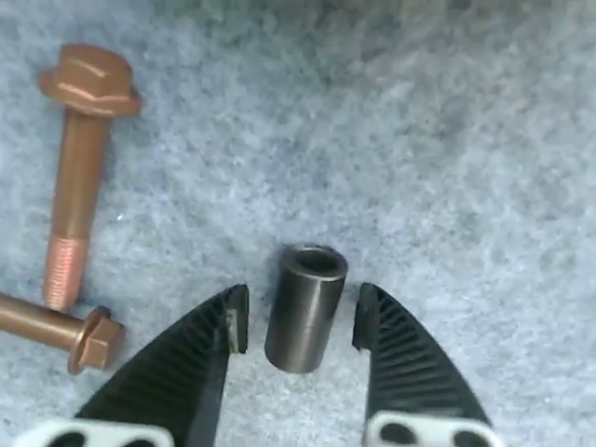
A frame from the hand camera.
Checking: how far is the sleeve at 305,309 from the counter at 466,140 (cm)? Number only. 5.8
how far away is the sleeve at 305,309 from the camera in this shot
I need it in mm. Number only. 106
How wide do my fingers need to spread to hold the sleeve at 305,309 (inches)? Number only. 0.6
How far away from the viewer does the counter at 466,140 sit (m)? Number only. 0.104
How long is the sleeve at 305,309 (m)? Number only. 0.035
